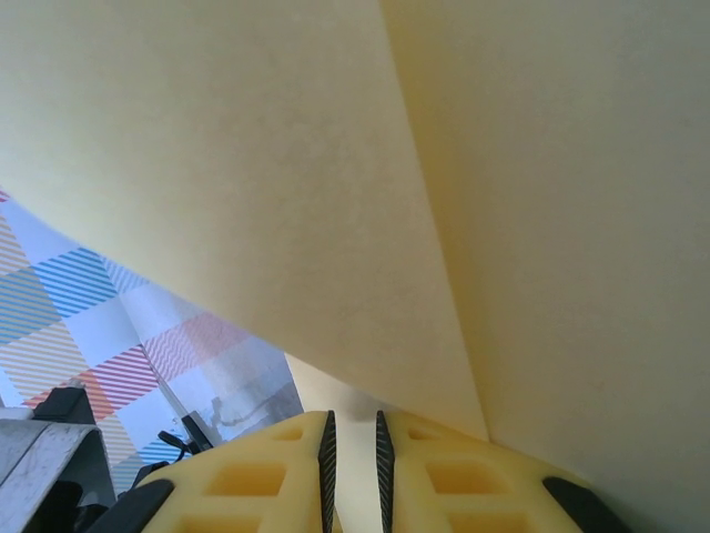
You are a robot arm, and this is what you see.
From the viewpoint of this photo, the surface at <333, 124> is 0.06 meters away.
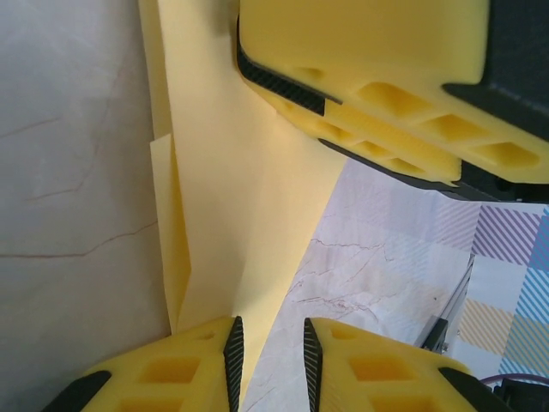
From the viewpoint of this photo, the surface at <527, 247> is 0.52 meters away.
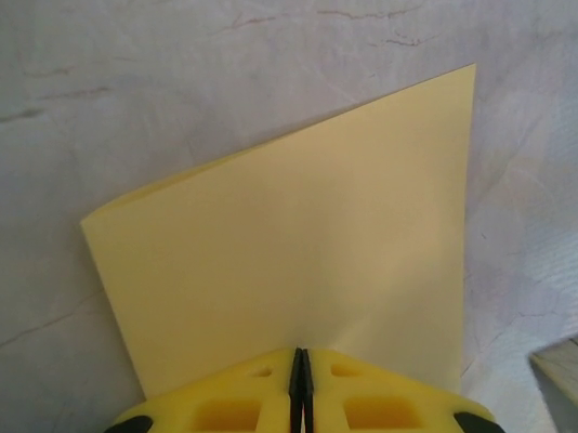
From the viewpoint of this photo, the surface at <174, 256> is 0.07 meters away.
